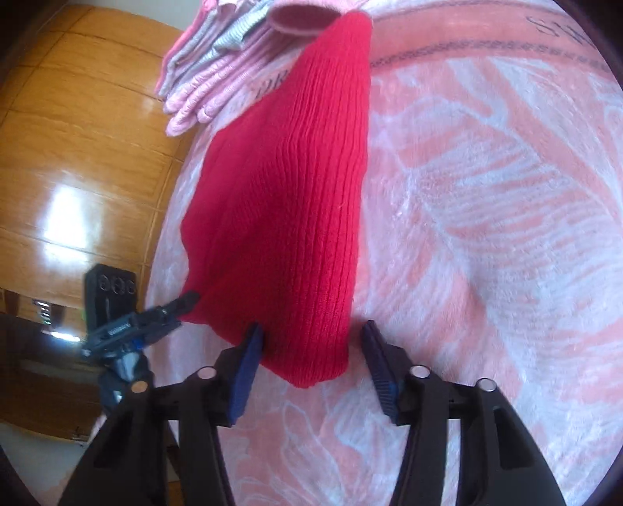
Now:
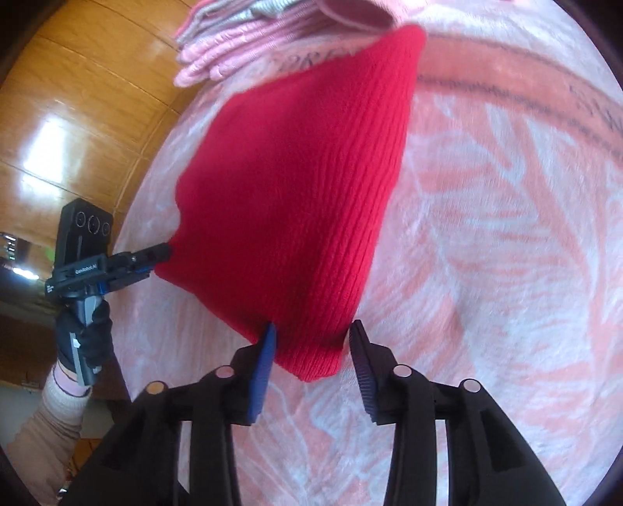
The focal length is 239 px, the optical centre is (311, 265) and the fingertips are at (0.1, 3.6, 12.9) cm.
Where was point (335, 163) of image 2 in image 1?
[290, 158]
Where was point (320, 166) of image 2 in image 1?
[279, 165]
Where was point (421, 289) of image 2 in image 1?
[427, 271]
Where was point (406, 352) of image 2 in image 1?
[424, 347]
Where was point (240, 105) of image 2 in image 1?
[225, 139]
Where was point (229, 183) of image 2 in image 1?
[219, 212]
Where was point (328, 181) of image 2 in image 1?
[288, 177]
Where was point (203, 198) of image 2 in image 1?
[204, 233]
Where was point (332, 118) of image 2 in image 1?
[283, 119]
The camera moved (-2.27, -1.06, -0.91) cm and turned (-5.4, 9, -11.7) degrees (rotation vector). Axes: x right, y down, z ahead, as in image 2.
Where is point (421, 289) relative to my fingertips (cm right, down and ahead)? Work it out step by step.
Same point in image 1: (427, 271)
Lens distortion: small
Without the rotation = (427, 271) rotated by (5.4, -9, 11.7) degrees = (382, 267)
Parallax in x = 382 − 421 = -39 px
Pixels from centre = 382 − 311 = 71 px
Depth = (focal length × move right − pixels from centre × move ahead) ÷ parallax = (239 × (-2.27) − 71 × (-0.91)) ÷ (-39) = (-542.53 − (-64.61)) ÷ (-39) = -477.92 ÷ (-39) = 12.3 cm
Right of the camera ≈ 6.1 cm
Down from the camera ≈ 1.3 cm
From the fingertips = (right, down, depth) − fingertips = (6.1, 1.3, 12.3) − (0.1, 3.6, 12.9) = (6.0, -2.3, -0.6) cm
Would closing now pinch that exact spot? no
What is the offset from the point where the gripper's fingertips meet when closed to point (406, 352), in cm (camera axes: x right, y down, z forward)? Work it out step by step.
Same point in image 1: (424, 347)
Lens distortion: large, but it has little effect on this depth
Without the rotation = (424, 347) rotated by (5.4, -9, 11.7) degrees = (364, 335)
Parallax in x = 364 − 406 = -42 px
Pixels from centre = 364 − 311 = 53 px
Depth = (focal length × move right − pixels from centre × move ahead) ÷ parallax = (239 × (-2.27) − 53 × (-0.91)) ÷ (-42) = (-542.53 − (-48.23)) ÷ (-42) = -494.3 ÷ (-42) = 11.8 cm
Right of the camera ≈ 5.2 cm
Down from the camera ≈ 4.8 cm
From the fingertips = (right, down, depth) − fingertips = (5.2, 4.8, 11.8) − (0.1, 3.6, 12.9) = (5.1, 1.2, -1.1) cm
Would closing now pinch that exact spot? no
